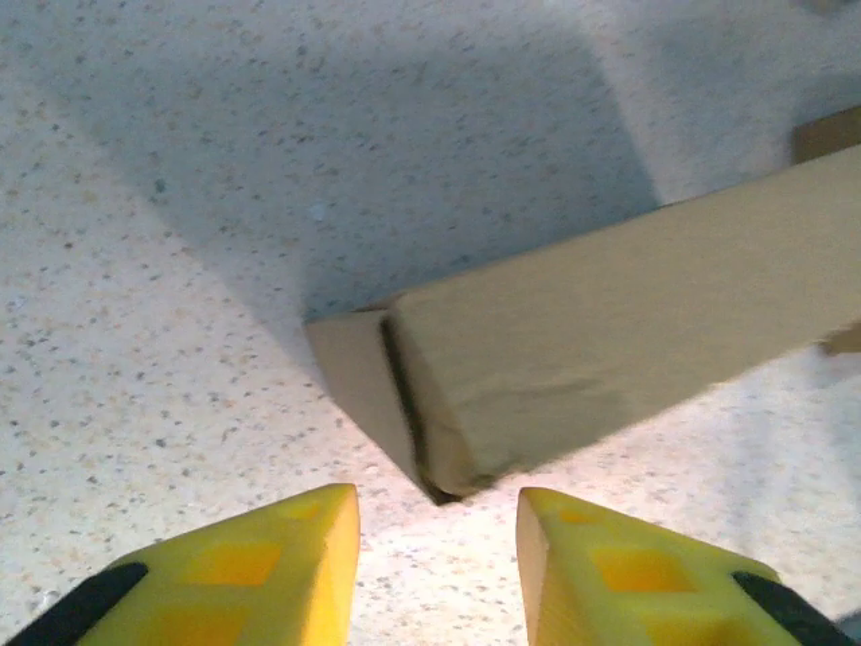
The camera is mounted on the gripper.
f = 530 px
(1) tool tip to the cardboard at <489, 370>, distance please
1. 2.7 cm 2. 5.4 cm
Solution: 1
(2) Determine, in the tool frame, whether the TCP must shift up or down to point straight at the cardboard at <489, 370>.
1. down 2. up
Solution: 2
